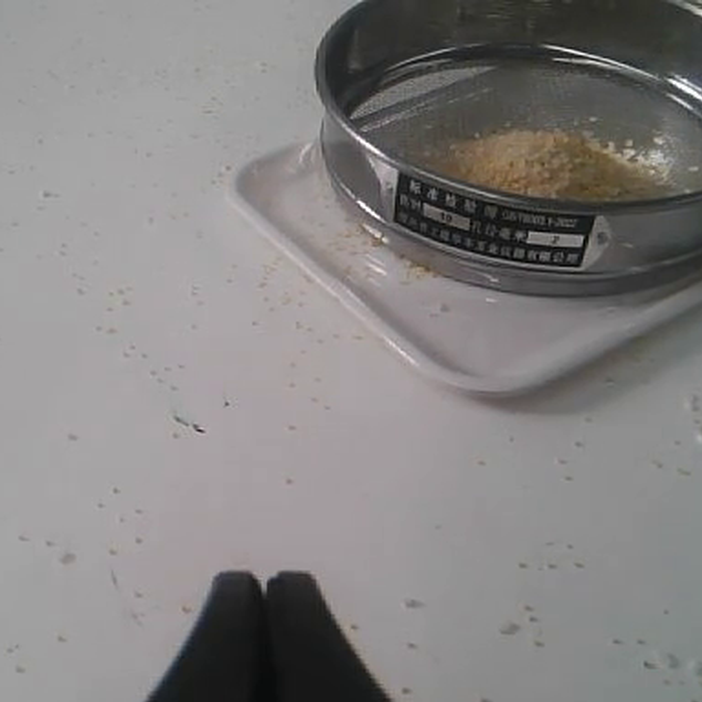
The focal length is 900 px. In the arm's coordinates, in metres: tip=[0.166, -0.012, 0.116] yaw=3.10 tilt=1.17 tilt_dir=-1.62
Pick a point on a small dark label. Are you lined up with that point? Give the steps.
Small dark label: pixel (490, 229)
Where the gripper would land, going straight down: below the picture
Offset right in the picture ≈ 0.090 m
Offset up in the picture ≈ 0.224 m
Picture right, in the arm's axes = (cos(yaw), sin(yaw)) = (cos(3.10), sin(3.10)) = (-0.999, 0.042)
Picture up, in the arm's axes = (-sin(yaw), cos(yaw)) = (-0.042, -0.999)
Move = offset right × picture right + offset up × picture up = 0.090 × (-0.999, 0.042) + 0.224 × (-0.042, -0.999) = (-0.099, -0.220) m
New position = tip + move = (0.166, -0.012) + (-0.099, -0.220) = (0.067, -0.232) m
Distance to move = √((-0.099)² + (-0.220)²) = 0.241 m
Lined up (within 0.02 m)? 0.241 ≥ 0.02, so no
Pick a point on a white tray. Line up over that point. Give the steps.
White tray: pixel (478, 339)
Where the gripper would land, going straight down: below the picture
Offset right in the picture ≈ 0.087 m
Offset up in the picture ≈ 0.201 m
Picture right, in the arm's axes = (cos(yaw), sin(yaw)) = (cos(3.10), sin(3.10)) = (-0.999, 0.042)
Picture up, in the arm's axes = (-sin(yaw), cos(yaw)) = (-0.042, -0.999)
Move = offset right × picture right + offset up × picture up = 0.087 × (-0.999, 0.042) + 0.201 × (-0.042, -0.999) = (-0.095, -0.197) m
New position = tip + move = (0.166, -0.012) + (-0.095, -0.197) = (0.071, -0.209) m
Distance to move = √((-0.095)² + (-0.197)²) = 0.219 m
Lined up before moving (within 0.02 m)? 0.219 ≥ 0.02, so no
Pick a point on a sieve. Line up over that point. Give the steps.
Sieve: pixel (664, 81)
Where the gripper would land, going straight down: below the picture
Offset right in the picture ≈ 0.201 m
Offset up in the picture ≈ 0.361 m
Picture right, in the arm's axes = (cos(yaw), sin(yaw)) = (cos(3.10), sin(3.10)) = (-0.999, 0.042)
Picture up, in the arm's axes = (-sin(yaw), cos(yaw)) = (-0.042, -0.999)
Move = offset right × picture right + offset up × picture up = 0.201 × (-0.999, 0.042) + 0.361 × (-0.042, -0.999) = (-0.216, -0.352) m
New position = tip + move = (0.166, -0.012) + (-0.216, -0.352) = (-0.050, -0.364) m
Distance to move = √((-0.216)² + (-0.352)²) = 0.413 m
Lined up before moving (within 0.02 m)? 0.413 ≥ 0.02, so no
